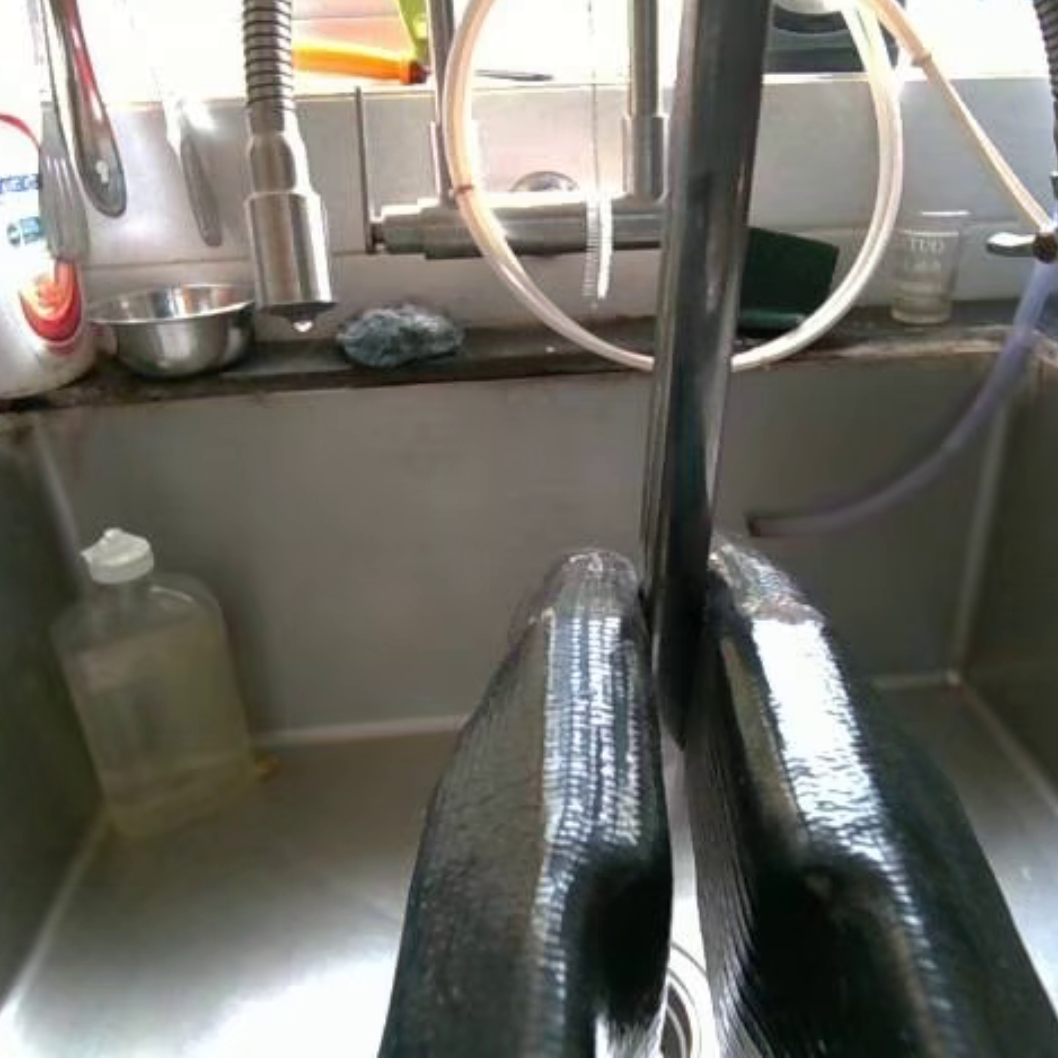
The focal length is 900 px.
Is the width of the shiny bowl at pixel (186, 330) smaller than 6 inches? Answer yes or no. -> yes
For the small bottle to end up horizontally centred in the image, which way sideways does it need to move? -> right
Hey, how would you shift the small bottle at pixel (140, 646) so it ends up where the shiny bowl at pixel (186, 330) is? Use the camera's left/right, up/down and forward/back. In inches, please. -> right 0.8, up 6.3 and forward 0.1
